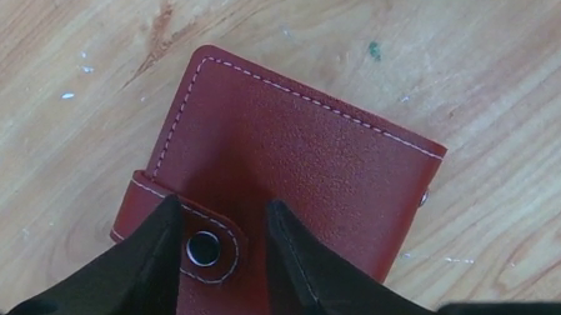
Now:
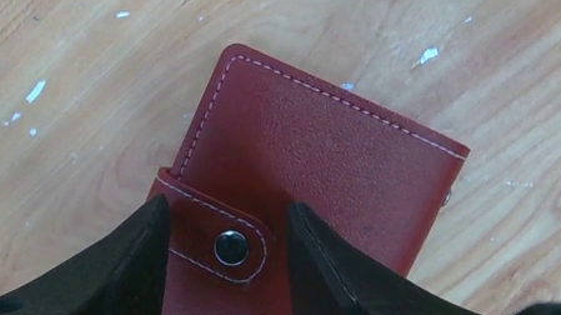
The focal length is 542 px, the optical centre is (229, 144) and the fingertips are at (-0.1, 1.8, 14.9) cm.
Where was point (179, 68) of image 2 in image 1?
[123, 147]
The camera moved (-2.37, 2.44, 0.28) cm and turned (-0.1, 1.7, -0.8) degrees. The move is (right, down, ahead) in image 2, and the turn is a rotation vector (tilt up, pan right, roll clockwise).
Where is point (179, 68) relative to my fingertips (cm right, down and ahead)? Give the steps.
Same point in image 1: (123, 147)
Lens distortion: small
Without the rotation = (123, 147) rotated by (0.1, -1.7, 0.8) degrees = (106, 144)
Parallax in y = 144 - 68 = 76 px
Pixels from centre = 144 - 144 = 0 px
Depth = (focal length * move down - pixels from centre * move ahead) / parallax = (542 * 2.44 - 0 * 0.28) / 76 = (1322.48 - 0) / 76 = 1322.48 / 76 = 17.4 cm
Right of the camera = (x - centre x) * depth / focal length = (179 - 229) * 17.4 / 542 = -1.6 cm
Down from the camera = (y - centre y) * depth / focal length = (68 - 144) * 17.4 / 542 = -2.4 cm
Offset = (right, down, depth) - fingertips = (-1.6, -2.4, 17.4) - (-0.1, 1.8, 14.9) = (-1.5, -4.2, 2.5) cm
If I closed now, would that point be between the fingertips? no
